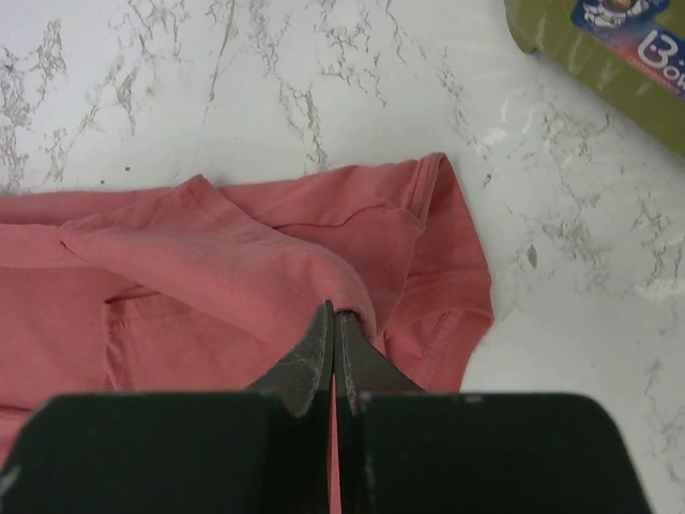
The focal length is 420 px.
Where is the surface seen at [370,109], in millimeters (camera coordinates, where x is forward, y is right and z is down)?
(286, 21, -101)

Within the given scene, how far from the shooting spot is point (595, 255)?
251 millimetres

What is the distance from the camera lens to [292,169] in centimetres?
29.0

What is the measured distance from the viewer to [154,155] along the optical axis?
1.016 ft

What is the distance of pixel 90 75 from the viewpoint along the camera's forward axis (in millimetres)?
327

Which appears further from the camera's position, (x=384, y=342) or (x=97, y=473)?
(x=384, y=342)

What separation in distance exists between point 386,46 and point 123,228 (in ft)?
0.731

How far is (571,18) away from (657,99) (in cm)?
5.8

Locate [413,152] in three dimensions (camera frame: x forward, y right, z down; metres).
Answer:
(0.277, 0.048, -0.070)

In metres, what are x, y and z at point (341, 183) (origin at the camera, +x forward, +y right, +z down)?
(0.274, 0.001, -0.049)

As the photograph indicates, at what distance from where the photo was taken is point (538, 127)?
26.5 cm

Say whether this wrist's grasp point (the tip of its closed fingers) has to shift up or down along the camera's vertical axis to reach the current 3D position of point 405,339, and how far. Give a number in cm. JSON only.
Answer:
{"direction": "down", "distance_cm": 3.0}

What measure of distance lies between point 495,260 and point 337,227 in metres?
0.101

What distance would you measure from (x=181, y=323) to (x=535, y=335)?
0.230 meters

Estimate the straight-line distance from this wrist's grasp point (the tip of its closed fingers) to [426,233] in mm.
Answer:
133

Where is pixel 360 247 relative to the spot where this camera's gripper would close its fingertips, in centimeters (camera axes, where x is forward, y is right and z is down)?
(10.4, 1.4, -2.7)

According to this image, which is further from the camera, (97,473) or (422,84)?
(422,84)

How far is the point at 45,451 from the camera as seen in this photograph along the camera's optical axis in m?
0.031

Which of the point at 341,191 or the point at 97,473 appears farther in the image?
the point at 341,191

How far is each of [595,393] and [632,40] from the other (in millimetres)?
187

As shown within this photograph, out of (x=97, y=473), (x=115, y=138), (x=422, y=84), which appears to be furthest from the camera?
(x=115, y=138)

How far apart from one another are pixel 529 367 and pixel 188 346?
21.9 centimetres

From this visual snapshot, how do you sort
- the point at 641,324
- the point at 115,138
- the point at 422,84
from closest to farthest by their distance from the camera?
the point at 641,324
the point at 422,84
the point at 115,138

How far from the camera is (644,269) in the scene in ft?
0.807

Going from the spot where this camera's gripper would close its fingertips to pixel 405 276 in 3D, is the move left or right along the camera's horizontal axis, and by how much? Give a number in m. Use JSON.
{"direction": "right", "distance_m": 0.040}

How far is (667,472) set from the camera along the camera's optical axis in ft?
0.764

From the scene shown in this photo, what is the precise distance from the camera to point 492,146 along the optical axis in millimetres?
269
